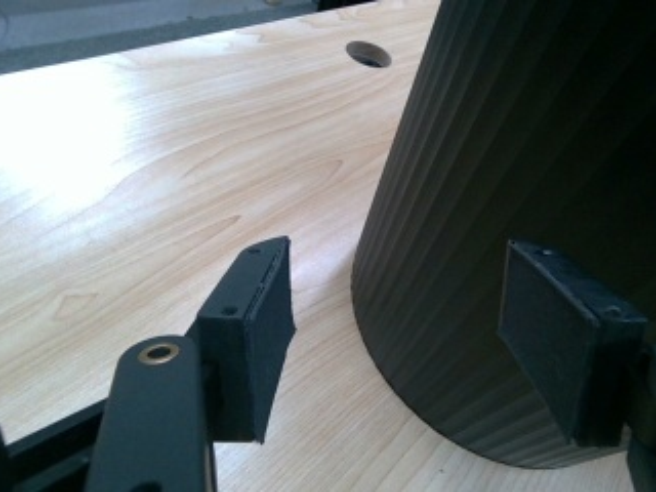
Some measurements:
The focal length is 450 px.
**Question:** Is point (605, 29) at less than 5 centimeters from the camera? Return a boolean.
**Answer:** false

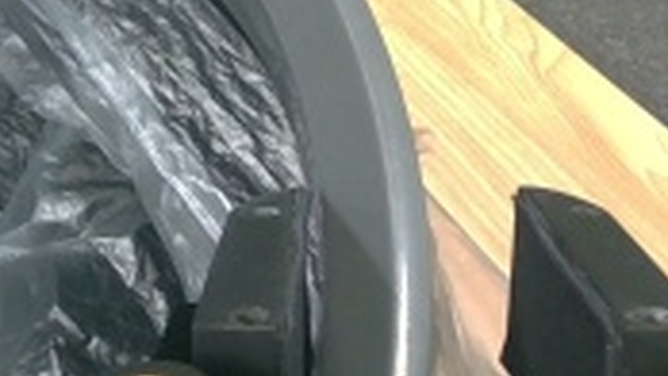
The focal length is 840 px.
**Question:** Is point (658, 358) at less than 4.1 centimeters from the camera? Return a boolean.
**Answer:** false

